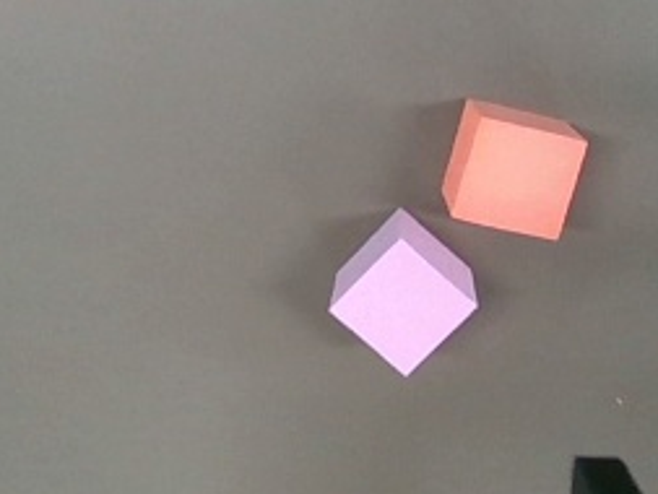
Prompt: If the image were rotated 180 degrees in its own plane, which side of the pale pink cube near <401, 292> would the orange cube near <516, 170> be on, right or left? Format: JSON
Response: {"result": "left"}

Prompt: If the photo is revealed on screen with an upward wipe, which of the pale pink cube near <401, 292> or the orange cube near <516, 170> shows up first? Format: JSON
Response: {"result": "the pale pink cube"}

